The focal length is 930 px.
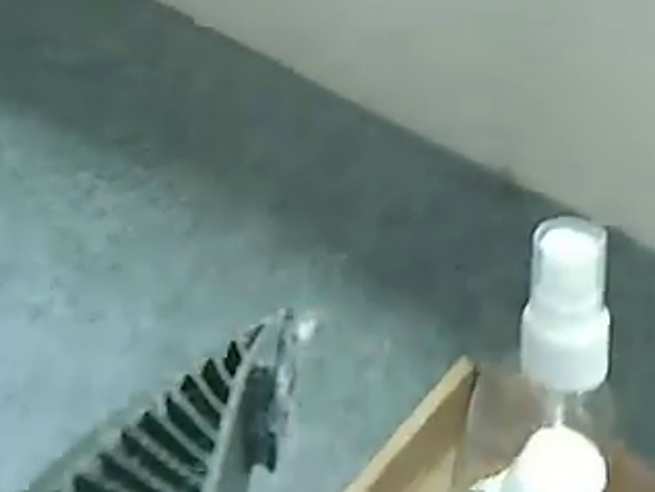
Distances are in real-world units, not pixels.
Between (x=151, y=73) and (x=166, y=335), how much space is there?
17.0cm

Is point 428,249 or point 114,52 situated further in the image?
point 114,52

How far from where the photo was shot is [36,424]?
354mm

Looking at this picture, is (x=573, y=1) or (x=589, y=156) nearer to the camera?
(x=573, y=1)

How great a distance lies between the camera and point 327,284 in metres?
0.401

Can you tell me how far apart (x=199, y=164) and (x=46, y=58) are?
11.7 cm

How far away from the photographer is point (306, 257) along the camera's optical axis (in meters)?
0.411

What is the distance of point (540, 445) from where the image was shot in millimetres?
193

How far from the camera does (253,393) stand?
0.113 m

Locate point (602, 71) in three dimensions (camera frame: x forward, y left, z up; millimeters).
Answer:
(378, -115, 73)

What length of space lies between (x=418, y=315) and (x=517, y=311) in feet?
0.140

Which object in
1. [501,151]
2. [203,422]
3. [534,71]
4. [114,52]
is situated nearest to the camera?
[203,422]

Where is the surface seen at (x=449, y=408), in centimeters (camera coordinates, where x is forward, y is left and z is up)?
(32.6, -4.2, -5.6)

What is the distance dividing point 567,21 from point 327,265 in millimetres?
145

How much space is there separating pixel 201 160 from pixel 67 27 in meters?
0.133

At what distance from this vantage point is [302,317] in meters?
0.389

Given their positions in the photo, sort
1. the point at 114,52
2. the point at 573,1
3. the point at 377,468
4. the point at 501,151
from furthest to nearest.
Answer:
the point at 114,52 → the point at 501,151 → the point at 573,1 → the point at 377,468

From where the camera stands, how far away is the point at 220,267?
405mm

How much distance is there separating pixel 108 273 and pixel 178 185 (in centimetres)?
5.8

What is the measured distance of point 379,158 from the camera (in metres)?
0.453

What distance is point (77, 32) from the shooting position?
1.684 ft

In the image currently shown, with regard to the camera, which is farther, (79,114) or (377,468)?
(79,114)

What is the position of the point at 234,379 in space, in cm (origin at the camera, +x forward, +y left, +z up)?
(11.1, 1.1, -1.5)
